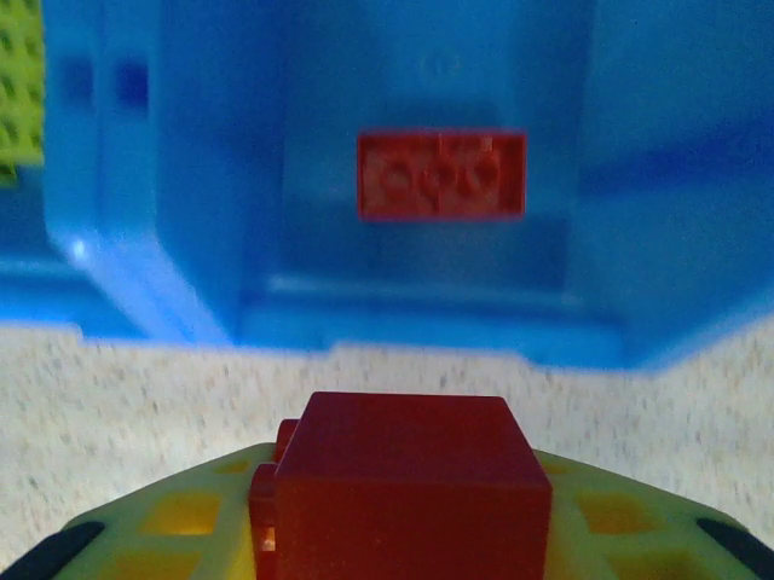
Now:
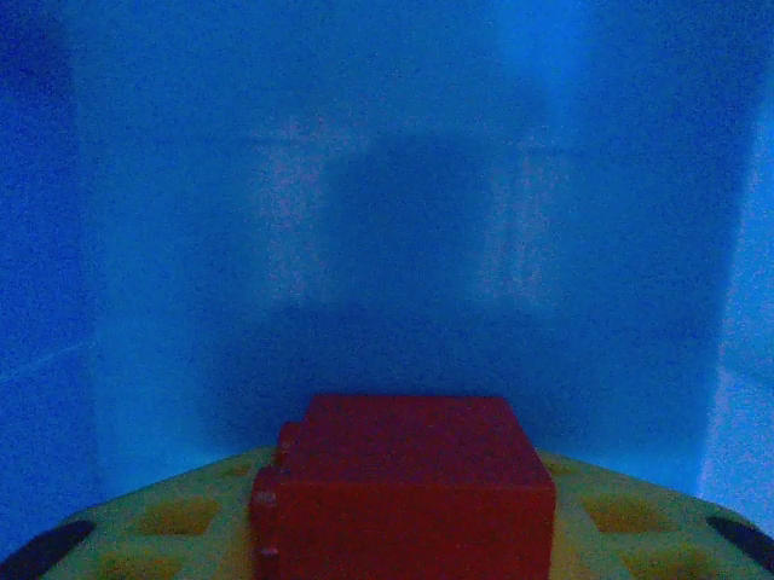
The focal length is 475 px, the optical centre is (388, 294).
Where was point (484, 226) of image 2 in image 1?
out of view
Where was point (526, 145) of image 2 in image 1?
out of view
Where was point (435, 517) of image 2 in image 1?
moved
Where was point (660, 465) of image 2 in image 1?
[573, 36]
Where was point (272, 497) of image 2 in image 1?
on the gripper
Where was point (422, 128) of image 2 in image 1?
out of view
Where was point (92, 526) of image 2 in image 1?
on the gripper
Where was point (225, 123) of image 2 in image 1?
out of view
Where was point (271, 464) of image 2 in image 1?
on the gripper
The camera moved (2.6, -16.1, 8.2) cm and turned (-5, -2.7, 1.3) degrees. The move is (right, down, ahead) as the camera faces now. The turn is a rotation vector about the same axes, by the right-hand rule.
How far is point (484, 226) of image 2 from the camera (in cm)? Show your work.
In image 1: out of view, so can't triangulate
Depth by eye ≈ 8.8 cm
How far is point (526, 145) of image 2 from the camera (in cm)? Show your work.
In image 1: out of view, so can't triangulate
Depth by eye ≈ 8.5 cm
